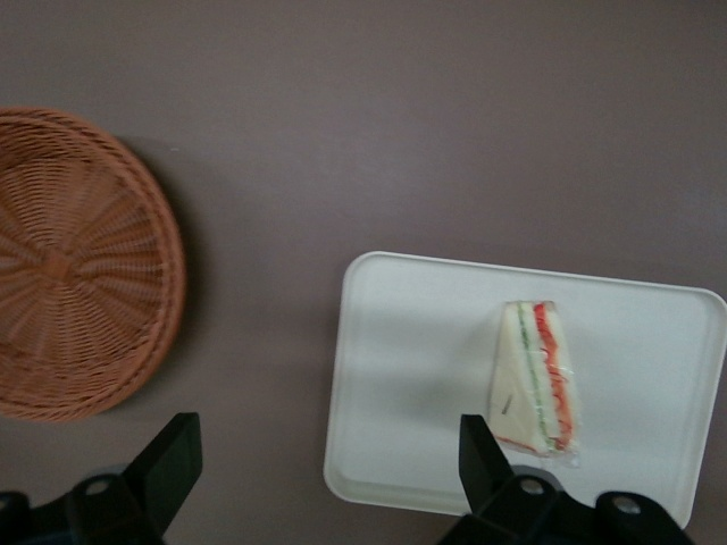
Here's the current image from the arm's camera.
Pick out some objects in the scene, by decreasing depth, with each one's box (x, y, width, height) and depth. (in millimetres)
1. white plastic tray: [324, 252, 403, 274]; 446 mm
2. brown wicker basket: [0, 108, 185, 313]; 442 mm
3. wrapped sandwich: [488, 301, 91, 157]; 400 mm

